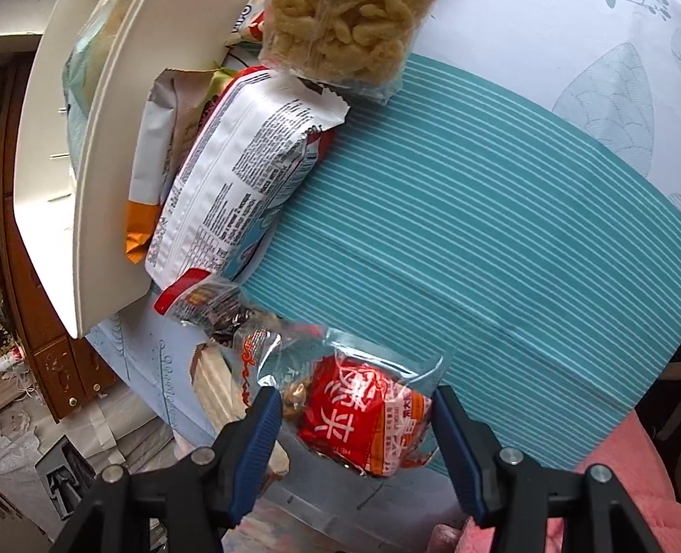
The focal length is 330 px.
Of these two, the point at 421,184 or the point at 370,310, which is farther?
the point at 370,310

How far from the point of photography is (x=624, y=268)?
0.361 ft

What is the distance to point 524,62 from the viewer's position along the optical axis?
10.4cm

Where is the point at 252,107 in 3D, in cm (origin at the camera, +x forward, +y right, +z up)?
(12.2, -3.8, 7.2)

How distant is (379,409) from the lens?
0.332 ft

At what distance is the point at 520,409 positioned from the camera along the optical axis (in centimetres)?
15.1

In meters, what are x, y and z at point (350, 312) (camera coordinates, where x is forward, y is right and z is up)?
(0.177, 0.005, -0.020)

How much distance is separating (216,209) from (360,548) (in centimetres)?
35.7

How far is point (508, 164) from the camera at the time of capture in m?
0.123

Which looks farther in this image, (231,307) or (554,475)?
(231,307)

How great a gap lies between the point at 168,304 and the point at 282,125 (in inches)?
4.38

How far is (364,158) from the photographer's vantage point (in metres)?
0.149

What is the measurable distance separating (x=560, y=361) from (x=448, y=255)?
0.083 m

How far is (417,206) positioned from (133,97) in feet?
0.514

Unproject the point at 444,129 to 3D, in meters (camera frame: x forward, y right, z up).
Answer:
(0.130, 0.045, 0.067)

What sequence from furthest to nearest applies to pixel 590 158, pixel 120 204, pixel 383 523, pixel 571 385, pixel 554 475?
pixel 383 523 > pixel 120 204 > pixel 571 385 > pixel 590 158 > pixel 554 475

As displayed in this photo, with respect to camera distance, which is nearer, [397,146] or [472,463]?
[472,463]

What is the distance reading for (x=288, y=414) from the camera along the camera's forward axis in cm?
11.3

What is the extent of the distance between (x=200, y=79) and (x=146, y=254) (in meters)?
0.112

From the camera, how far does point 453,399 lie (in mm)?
100

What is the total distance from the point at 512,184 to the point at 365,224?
0.239 feet

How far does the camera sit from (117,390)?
107.6cm

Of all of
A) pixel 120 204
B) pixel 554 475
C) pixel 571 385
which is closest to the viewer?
pixel 554 475
